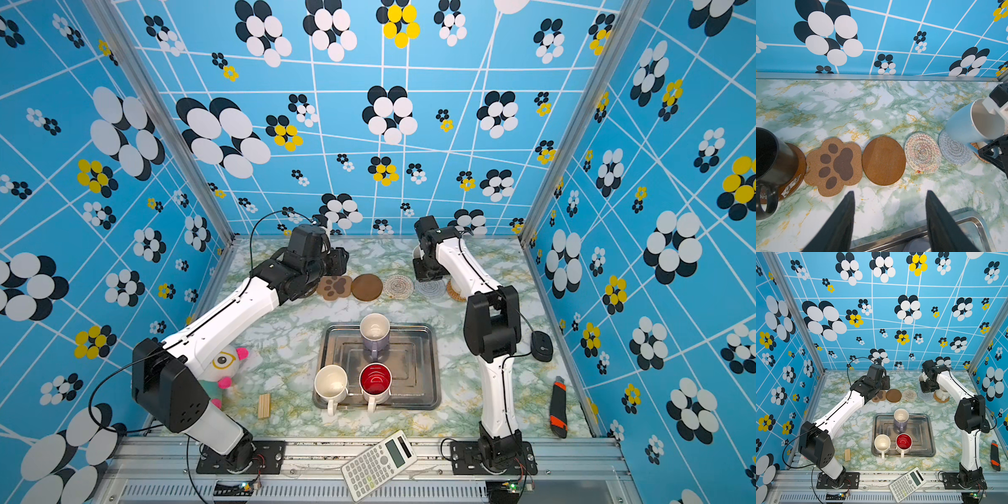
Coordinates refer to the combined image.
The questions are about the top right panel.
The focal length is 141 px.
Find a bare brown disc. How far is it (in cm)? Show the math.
Pixel: (884, 160)
Opposite edges: (864, 173), (902, 148)
Span in pixels = sqrt((902 - 864)^2 + (173 - 148)^2) = 45 px
Physical span ≈ 11.1 cm
Distance = focal length * physical span / span in pixels = 141 * 11.1 / 45 = 34.8 cm
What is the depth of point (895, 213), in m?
0.312
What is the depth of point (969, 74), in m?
0.618
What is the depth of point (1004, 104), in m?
0.238
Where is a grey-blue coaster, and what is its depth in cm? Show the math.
Pixel: (954, 151)
Opposite edges: (938, 139), (968, 161)
Span in pixels = sqrt((968 - 938)^2 + (161 - 139)^2) = 37 px
Physical span ≈ 10.3 cm
Distance = focal length * physical span / span in pixels = 141 * 10.3 / 37 = 39.3 cm
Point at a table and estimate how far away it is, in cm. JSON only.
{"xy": [788, 104], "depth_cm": 36.0}
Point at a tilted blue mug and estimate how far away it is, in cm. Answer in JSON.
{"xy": [960, 126], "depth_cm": 31.0}
